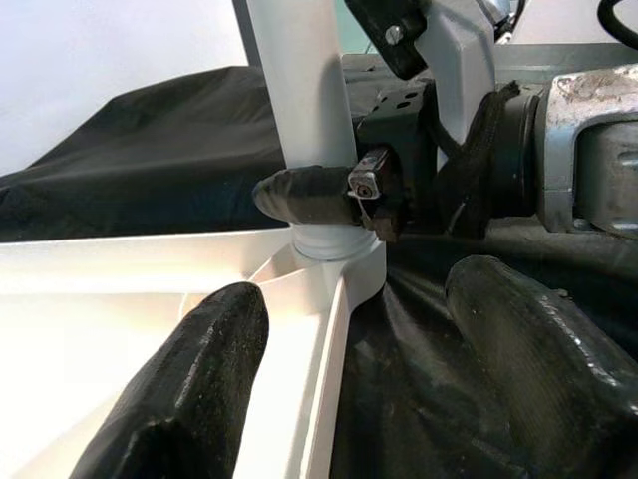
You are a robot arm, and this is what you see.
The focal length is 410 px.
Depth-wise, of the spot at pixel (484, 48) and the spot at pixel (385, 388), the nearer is the spot at pixel (484, 48).
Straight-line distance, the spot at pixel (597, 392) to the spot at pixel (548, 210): 10.8 centimeters.
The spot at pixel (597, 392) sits 5.7 centimeters from the camera.
